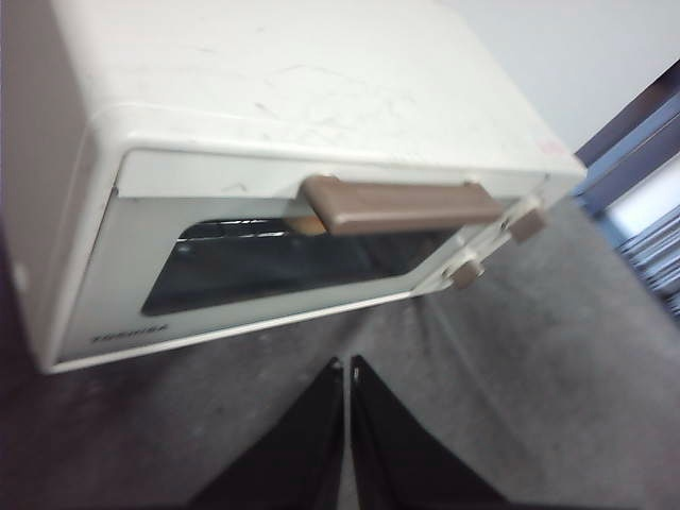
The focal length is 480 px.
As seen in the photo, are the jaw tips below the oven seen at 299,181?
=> yes
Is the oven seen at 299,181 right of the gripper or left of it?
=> left
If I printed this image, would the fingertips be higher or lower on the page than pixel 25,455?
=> higher
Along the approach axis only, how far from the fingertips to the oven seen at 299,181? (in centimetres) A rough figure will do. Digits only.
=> 9
